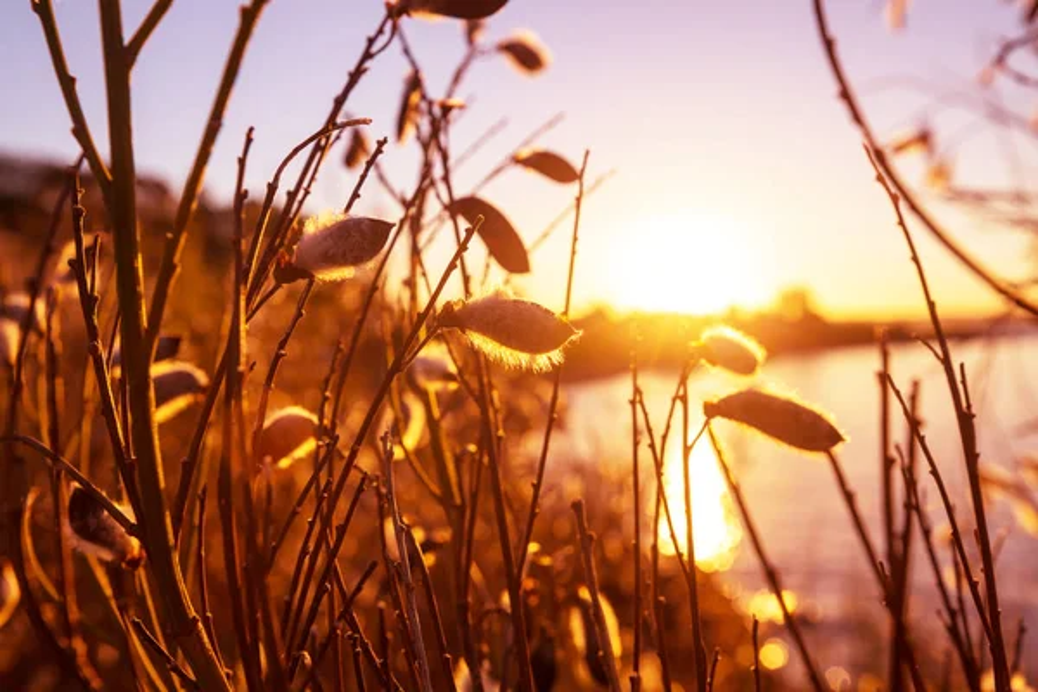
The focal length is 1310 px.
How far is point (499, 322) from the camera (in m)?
0.37
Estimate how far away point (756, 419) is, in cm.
39.7
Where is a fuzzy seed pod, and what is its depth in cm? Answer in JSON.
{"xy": [511, 329], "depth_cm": 36.9}
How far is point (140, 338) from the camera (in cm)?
31.9
